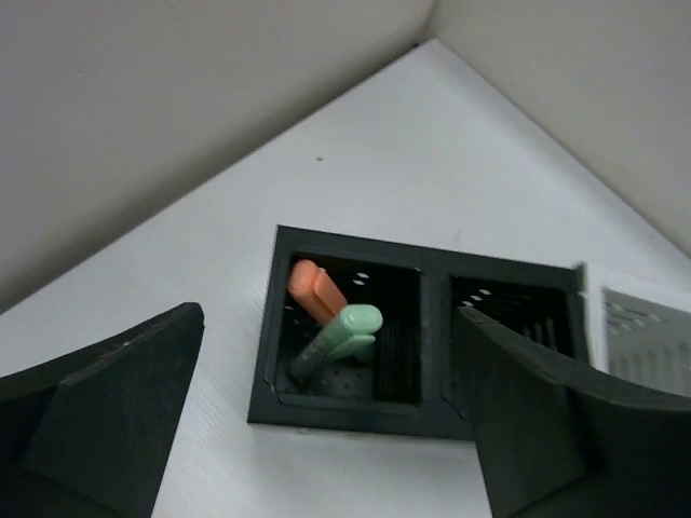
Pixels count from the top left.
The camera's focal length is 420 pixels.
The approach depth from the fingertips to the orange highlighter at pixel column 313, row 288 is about 0.053 meters.
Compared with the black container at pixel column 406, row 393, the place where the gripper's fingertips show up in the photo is higher.
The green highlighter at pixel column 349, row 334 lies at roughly 0.211 meters from the camera.
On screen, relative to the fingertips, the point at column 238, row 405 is lower.
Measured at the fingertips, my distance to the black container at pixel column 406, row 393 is 0.117 meters.
